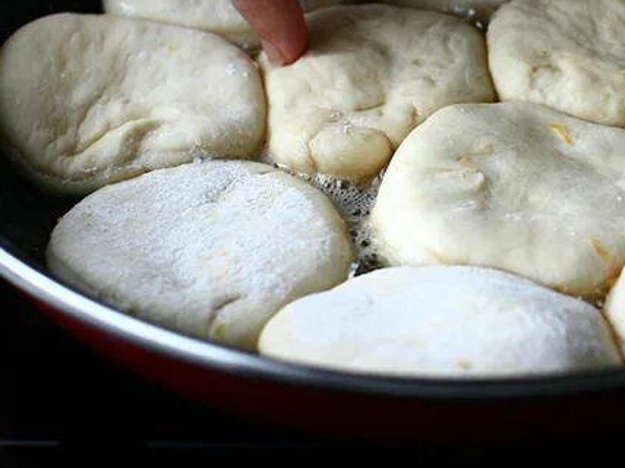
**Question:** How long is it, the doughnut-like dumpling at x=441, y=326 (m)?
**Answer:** Approx. 0.080 m.

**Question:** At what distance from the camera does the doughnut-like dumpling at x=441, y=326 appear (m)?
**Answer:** Approx. 0.418 m.

